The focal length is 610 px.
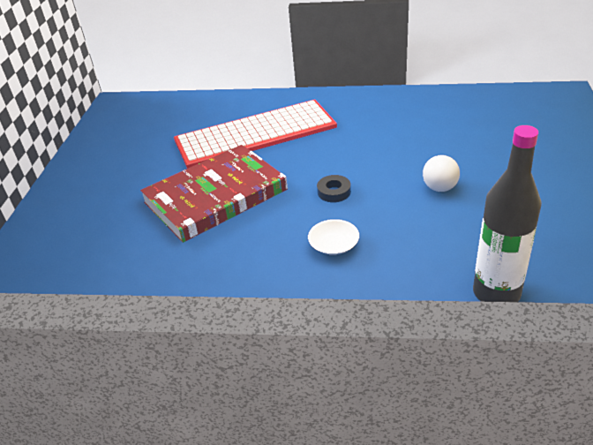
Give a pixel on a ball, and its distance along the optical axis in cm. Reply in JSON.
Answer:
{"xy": [441, 173], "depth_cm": 115.1}

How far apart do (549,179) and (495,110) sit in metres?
0.281

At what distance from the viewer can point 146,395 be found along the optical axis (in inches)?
11.11

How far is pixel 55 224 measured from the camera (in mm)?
1219

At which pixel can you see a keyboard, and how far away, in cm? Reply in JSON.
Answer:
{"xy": [255, 131], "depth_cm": 139.7}

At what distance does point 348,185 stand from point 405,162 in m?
0.161

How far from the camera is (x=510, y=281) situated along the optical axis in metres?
0.919

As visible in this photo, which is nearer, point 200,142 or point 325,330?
point 325,330

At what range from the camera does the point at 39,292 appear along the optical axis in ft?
3.518

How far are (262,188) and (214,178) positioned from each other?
0.355 ft

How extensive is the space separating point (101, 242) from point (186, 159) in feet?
0.918

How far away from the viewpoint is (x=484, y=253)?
916mm

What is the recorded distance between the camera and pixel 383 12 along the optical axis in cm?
263.2

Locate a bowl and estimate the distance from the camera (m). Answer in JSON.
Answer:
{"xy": [334, 237], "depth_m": 1.115}

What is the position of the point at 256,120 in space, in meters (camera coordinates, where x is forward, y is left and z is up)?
(1.437, 0.095, 0.241)

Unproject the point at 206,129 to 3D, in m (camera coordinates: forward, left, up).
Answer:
(1.424, 0.209, 0.217)

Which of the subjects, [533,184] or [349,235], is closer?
[533,184]

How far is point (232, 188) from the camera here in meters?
1.209

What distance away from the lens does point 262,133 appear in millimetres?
1388
